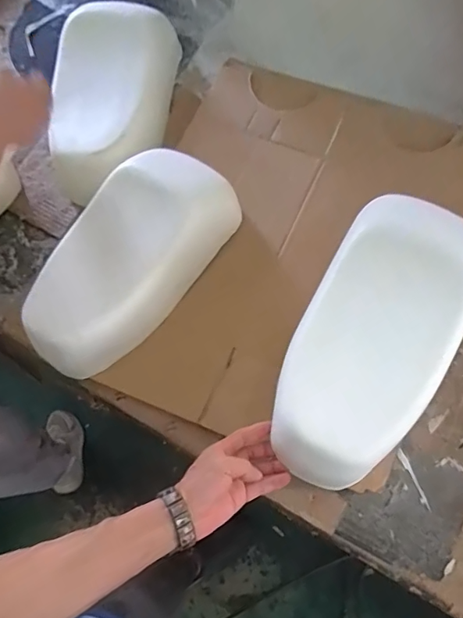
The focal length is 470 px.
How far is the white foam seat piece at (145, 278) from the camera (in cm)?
68.5
